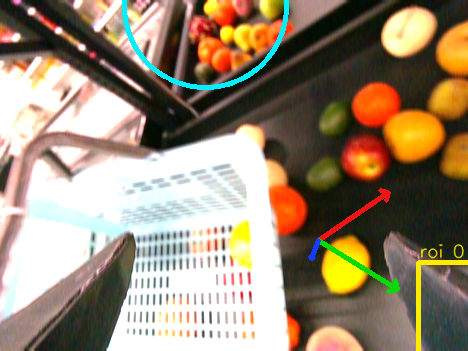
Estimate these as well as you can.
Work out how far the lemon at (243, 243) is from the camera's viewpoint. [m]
0.446
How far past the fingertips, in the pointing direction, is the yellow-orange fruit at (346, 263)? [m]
0.249
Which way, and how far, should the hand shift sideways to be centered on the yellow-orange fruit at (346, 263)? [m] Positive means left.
-0.166
